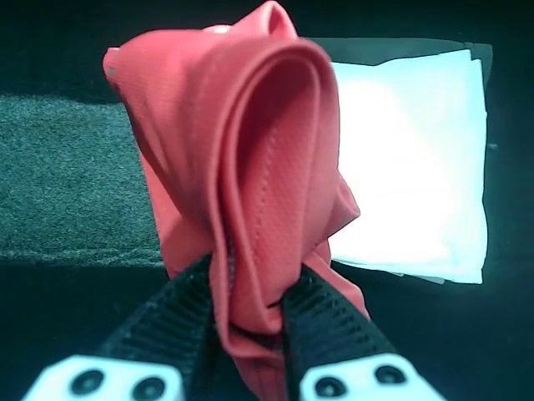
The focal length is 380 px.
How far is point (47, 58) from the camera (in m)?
0.254
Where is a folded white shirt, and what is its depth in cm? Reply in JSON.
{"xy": [408, 159], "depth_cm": 27.6}
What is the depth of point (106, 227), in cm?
25.9
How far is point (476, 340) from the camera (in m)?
0.298
